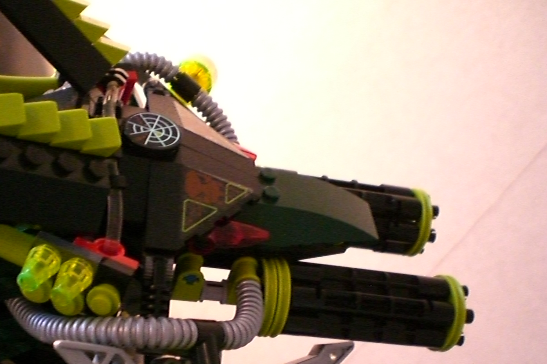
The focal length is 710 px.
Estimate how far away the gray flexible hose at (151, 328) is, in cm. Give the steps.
Edges: (19, 325), (263, 305)
Real size ≈ 6.3 cm
Size in the image = √((263 - 19)² + (325 - 305)²) = 245 px
Depth = focal length · real size / size in the image = 710 · 6.3 / 245 = 18.3 cm
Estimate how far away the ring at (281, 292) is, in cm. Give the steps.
Edges: (282, 258), (281, 332)
Real size ≈ 2.3 cm
Size in the image = √((282 - 281)² + (332 - 258)²) = 74 px
Depth = focal length · real size / size in the image = 710 · 2.3 / 74 = 22.1 cm
